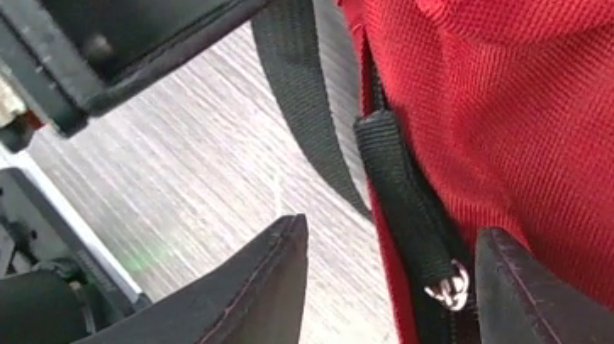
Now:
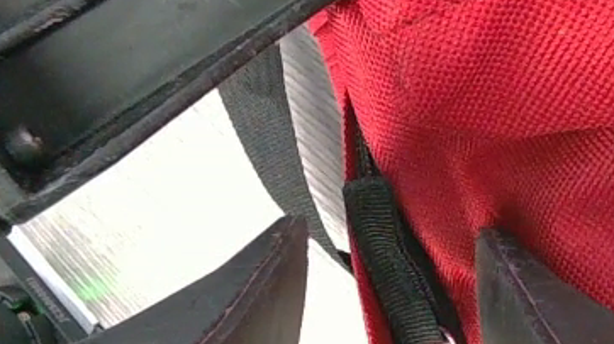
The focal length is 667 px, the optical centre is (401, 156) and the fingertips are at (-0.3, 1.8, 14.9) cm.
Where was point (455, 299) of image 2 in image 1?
[465, 226]
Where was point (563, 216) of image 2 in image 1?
[573, 124]
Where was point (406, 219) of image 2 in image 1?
[415, 151]
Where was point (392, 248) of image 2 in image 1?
[403, 182]
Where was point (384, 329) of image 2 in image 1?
[399, 267]
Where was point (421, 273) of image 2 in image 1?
[431, 206]
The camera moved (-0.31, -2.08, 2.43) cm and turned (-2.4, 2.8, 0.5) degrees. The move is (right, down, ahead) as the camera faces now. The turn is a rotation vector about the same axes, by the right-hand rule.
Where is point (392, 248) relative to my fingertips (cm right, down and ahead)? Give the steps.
Match in image 1: (403, 182)
Lens distortion: small
With the camera's turn undone = (403, 182) rotated by (2.4, -2.8, -0.5) degrees = (370, 154)
Shift in y = 154 - 248 = -94 px
Pixels from centre = 154 - 156 = -2 px
Depth = (focal length · move down - pixels from centre · move ahead) / shift = (667 · (-2.08) - (-2) · 2.43) / (-94) = (-1387.36 - (-4.86)) / (-94) = -1382.5 / (-94) = 14.7 cm
Right of the camera = (x - centre x) · depth / focal length = (392 - 401) · 14.7 / 667 = -0.2 cm
Down from the camera = (y - centre y) · depth / focal length = (248 - 156) · 14.7 / 667 = 2.0 cm
Offset = (right, down, depth) - fingertips = (-0.2, 2.0, 14.7) - (-0.3, 1.8, 14.9) = (0.1, 0.2, -0.2) cm
Between the fingers? yes
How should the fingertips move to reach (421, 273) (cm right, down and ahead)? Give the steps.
Match in image 1: (431, 206)
Lens distortion: small
With the camera's turn undone = (431, 206) rotated by (2.4, -2.8, -0.5) degrees = (399, 178)
Shift in y = 178 - 273 = -95 px
Pixels from centre = 178 - 156 = 22 px
Depth = (focal length · move down - pixels from centre · move ahead) / shift = (667 · (-2.08) - 22 · 2.43) / (-95) = (-1387.36 - 53.46) / (-95) = -1440.82 / (-95) = 15.2 cm
Right of the camera = (x - centre x) · depth / focal length = (421 - 401) · 15.2 / 667 = 0.5 cm
Down from the camera = (y - centre y) · depth / focal length = (273 - 156) · 15.2 / 667 = 2.7 cm
Offset = (right, down, depth) - fingertips = (0.5, 2.7, 15.2) - (-0.3, 1.8, 14.9) = (0.8, 0.9, 0.3) cm
Between the fingers? yes
